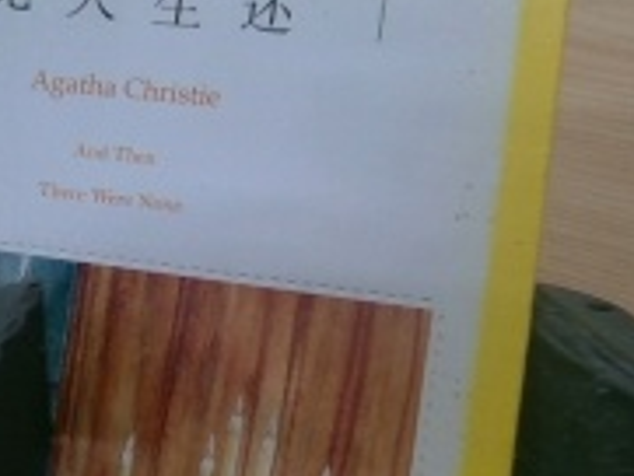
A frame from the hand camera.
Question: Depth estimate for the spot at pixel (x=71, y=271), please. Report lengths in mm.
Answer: Looks like 90 mm.

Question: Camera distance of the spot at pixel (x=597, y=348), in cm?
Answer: Somewhere near 8.0 cm.

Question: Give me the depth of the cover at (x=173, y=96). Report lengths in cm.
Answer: Depth: 9.1 cm.

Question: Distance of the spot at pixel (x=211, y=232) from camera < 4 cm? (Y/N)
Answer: N

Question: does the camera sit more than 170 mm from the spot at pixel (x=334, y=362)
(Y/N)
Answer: N

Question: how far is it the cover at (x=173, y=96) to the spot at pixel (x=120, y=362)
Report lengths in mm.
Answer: Approximately 33 mm.

